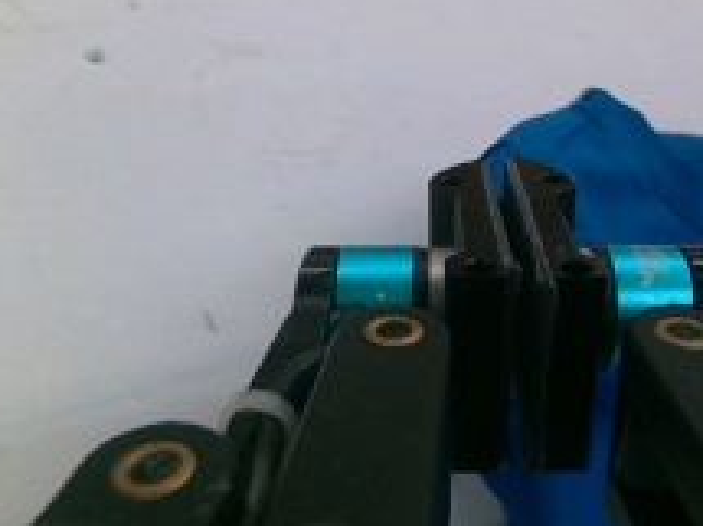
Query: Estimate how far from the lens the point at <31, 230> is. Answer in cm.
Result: approximately 17.2 cm
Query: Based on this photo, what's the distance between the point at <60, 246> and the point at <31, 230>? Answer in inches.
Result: approximately 0.3 in
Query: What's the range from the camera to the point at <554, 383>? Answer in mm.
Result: approximately 84 mm
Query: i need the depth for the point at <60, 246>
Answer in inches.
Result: approximately 6.7 in
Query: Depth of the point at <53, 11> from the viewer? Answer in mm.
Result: approximately 228 mm
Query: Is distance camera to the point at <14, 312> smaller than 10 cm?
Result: no
